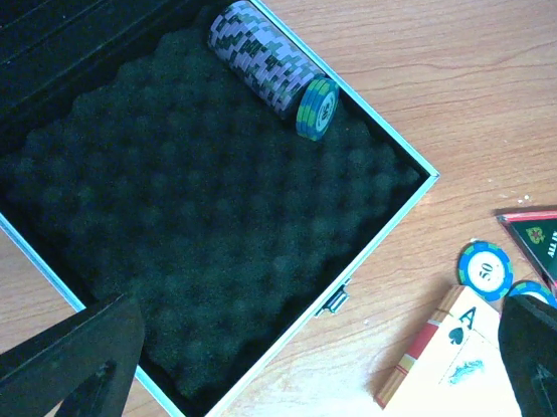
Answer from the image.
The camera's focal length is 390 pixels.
Does the case at (155, 185) appear on the left or right relative to the tool tip?
left
Would moving the gripper 0.3 metres in its pointing direction leave it still before the blue disc at (486, 270)?
no
How far are the pincers' tips from the red-black triangle at (546, 235)?
0.248 metres
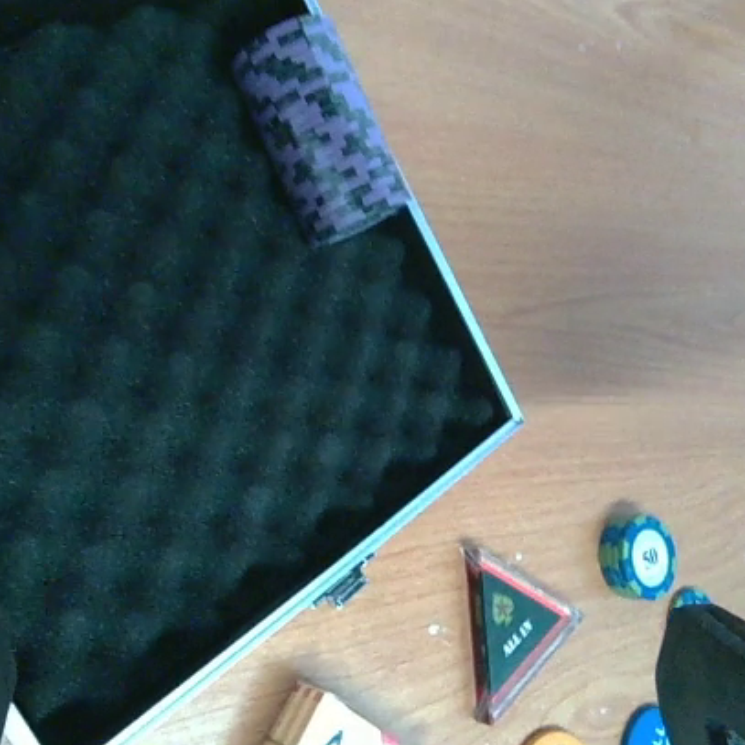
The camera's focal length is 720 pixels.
Does the bumpy black foam at (130, 410) appear on the left or right relative to the tool tip?
left
Would moving the gripper 0.2 metres in its pointing direction leave it still before the bumpy black foam at (130, 410)?
no
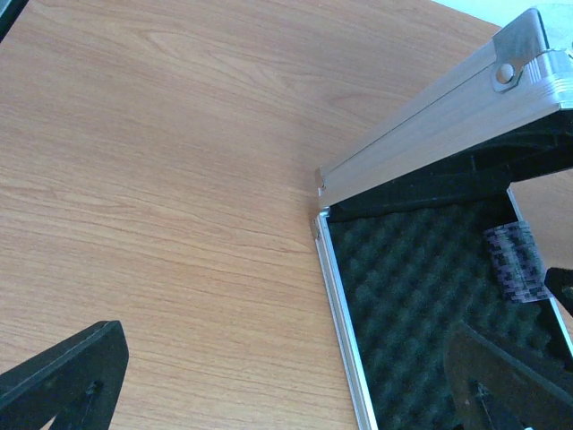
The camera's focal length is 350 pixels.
Does the bumpy black foam at (416, 272) appear on the left or right relative to the tool tip?
right
Would moving the gripper 0.4 metres in its pointing direction leave it still before the bumpy black foam at (416, 272)?
no
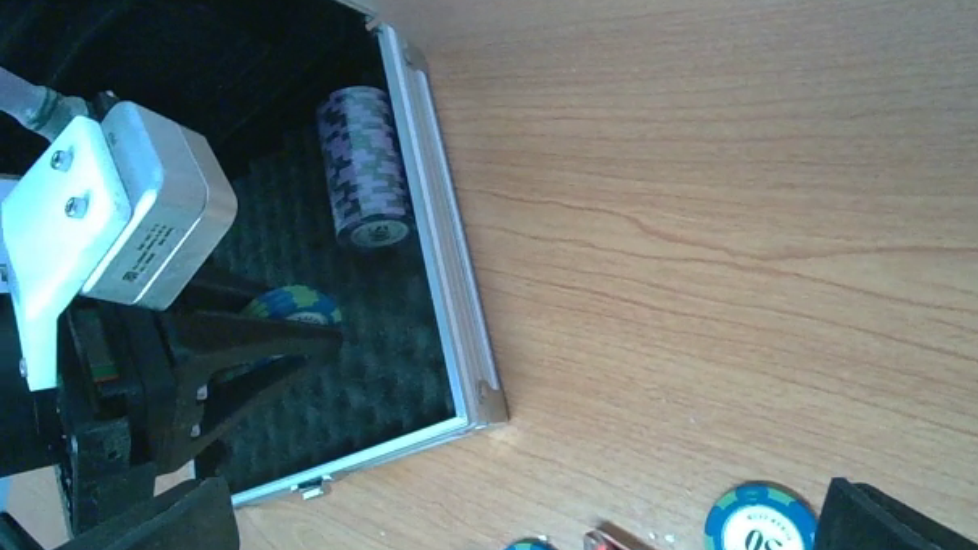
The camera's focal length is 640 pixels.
Does the case at (220, 18) appear on the left or right relative to the tool tip?
left
Would moving the gripper 0.2 metres in its pointing direction leave it still before the case at (220, 18)?
yes
